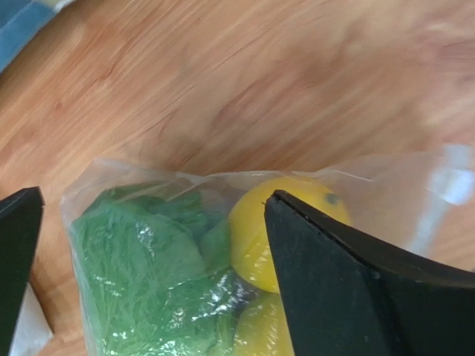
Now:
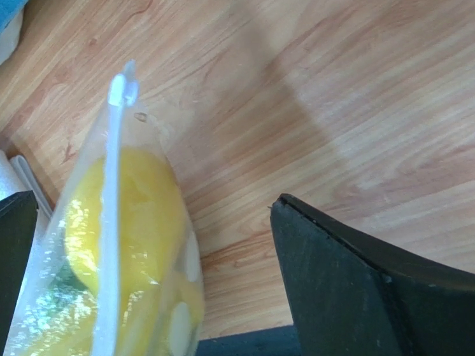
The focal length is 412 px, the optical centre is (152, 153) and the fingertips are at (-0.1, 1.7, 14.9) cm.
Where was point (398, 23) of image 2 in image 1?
[308, 85]
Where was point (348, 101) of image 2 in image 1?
[278, 146]
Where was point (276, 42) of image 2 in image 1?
[218, 101]
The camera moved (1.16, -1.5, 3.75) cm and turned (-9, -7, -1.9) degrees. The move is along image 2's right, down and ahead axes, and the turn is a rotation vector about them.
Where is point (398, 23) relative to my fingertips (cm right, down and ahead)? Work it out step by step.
Match in image 1: (308, 85)
Lens distortion: small, but the shift is too small to rely on once the turn is undone
Estimated depth ≈ 20.5 cm
Right of the camera ≈ 12.4 cm
Down from the camera ≈ -6.6 cm
From the fingertips = (right, down, depth) − fingertips = (12.4, -6.6, 20.5) − (-0.1, 1.7, 14.9) = (12.5, -8.3, 5.6) cm
Would closing now pinch that exact spot? no
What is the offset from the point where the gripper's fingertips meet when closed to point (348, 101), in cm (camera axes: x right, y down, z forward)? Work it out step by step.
Match in image 1: (278, 146)
Lens distortion: small, but the shift is too small to rely on once the turn is undone
Estimated depth ≈ 22.9 cm
Right of the camera = (x − centre x) × depth / focal length = (348 − 152) × 22.9 / 412 = 10.9 cm
Down from the camera = (y − centre y) × depth / focal length = (101 − 153) × 22.9 / 412 = -2.9 cm
From the fingertips = (right, down, depth) − fingertips = (10.9, -2.9, 22.9) − (-0.1, 1.7, 14.9) = (11.0, -4.6, 8.0) cm
Would closing now pinch that exact spot? no
